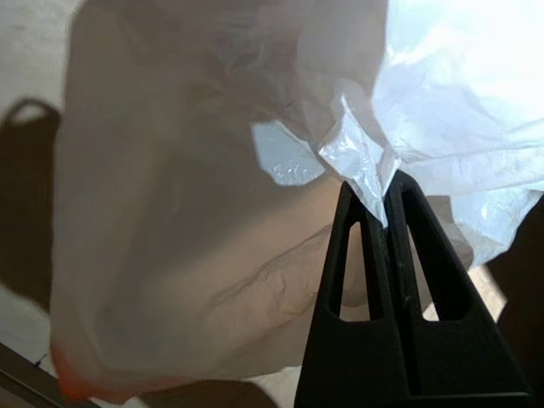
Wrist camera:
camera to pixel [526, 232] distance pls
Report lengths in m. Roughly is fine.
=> Approximately 0.44 metres.
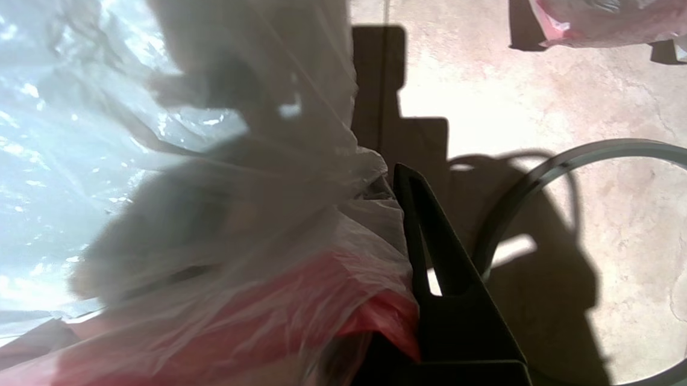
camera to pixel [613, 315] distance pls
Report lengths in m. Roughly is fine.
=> Approximately 0.35 metres.
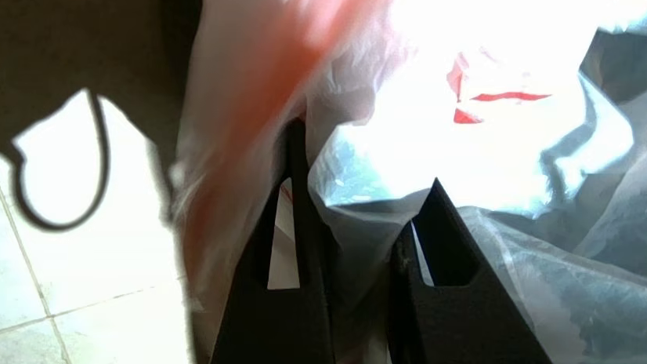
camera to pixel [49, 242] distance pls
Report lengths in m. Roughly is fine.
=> Approximately 0.38 metres.
